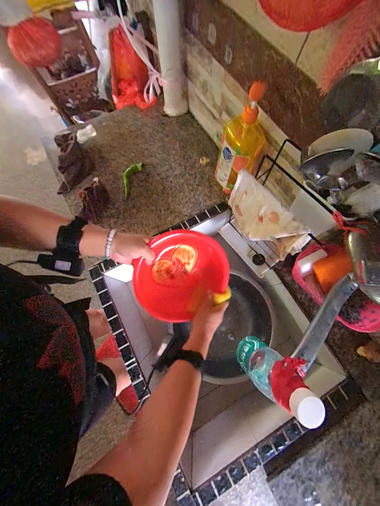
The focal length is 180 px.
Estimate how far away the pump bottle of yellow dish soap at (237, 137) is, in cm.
51.0
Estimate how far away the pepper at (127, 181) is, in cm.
64.0
